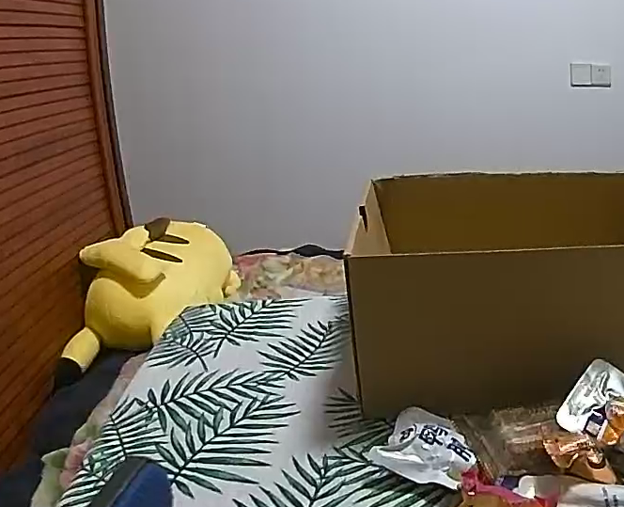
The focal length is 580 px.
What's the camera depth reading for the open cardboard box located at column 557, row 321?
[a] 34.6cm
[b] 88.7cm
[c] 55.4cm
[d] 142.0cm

[a]

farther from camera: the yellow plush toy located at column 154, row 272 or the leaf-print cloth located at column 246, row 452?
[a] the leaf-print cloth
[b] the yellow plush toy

[b]

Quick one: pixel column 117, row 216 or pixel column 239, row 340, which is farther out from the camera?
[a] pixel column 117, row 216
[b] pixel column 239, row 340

[a]

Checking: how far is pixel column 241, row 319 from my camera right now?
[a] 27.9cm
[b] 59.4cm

[b]

